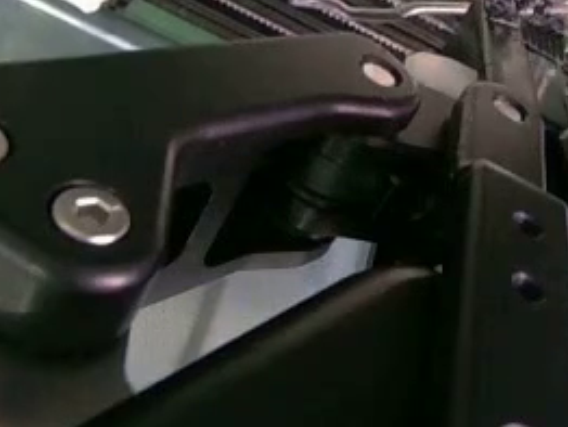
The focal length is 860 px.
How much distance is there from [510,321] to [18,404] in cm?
4.1

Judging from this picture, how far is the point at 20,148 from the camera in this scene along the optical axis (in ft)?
0.259

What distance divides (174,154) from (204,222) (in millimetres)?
15

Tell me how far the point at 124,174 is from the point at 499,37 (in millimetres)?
82

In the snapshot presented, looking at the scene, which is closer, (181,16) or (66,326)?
(66,326)

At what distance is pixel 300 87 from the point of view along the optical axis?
0.331 feet

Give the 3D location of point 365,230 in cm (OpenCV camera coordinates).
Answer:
(1.1, 0.2, 11.4)

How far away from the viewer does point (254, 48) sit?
0.104 metres

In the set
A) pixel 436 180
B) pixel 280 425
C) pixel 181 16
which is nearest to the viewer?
pixel 280 425

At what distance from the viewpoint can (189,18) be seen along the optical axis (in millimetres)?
204

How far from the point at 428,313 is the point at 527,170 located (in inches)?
1.20

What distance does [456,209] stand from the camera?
0.094 metres

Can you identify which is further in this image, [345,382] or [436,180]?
[436,180]

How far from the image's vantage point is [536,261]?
0.283 feet

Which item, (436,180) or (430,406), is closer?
(430,406)

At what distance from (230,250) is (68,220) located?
0.036 m

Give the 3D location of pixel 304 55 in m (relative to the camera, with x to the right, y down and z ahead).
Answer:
(0.003, -0.020, 0.107)

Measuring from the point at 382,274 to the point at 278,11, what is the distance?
12.2 centimetres

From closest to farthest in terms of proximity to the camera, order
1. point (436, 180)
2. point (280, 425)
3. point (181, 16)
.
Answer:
point (280, 425)
point (436, 180)
point (181, 16)

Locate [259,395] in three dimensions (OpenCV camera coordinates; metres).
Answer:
(-0.002, 0.014, 0.072)

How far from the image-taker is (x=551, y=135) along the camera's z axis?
0.406 ft

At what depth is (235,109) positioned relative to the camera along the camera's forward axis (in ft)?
0.307

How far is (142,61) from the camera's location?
0.095m
